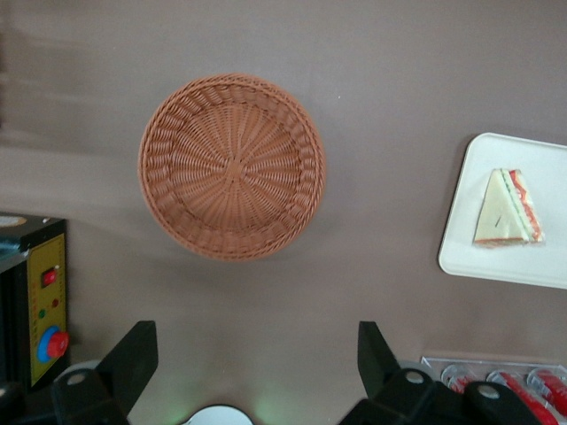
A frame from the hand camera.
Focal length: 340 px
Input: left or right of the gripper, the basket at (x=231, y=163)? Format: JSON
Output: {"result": "left"}
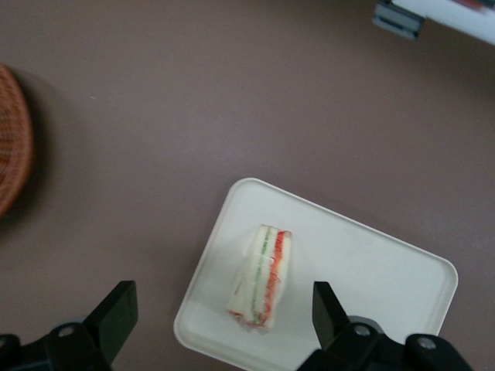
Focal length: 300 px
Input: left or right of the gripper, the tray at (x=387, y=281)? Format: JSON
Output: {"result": "right"}
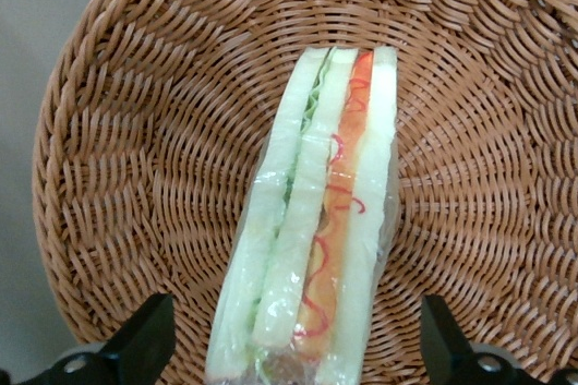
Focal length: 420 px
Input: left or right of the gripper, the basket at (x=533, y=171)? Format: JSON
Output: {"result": "right"}
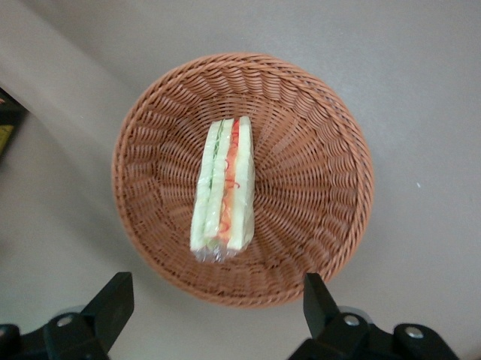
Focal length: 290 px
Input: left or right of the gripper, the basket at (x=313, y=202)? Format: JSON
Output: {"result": "right"}
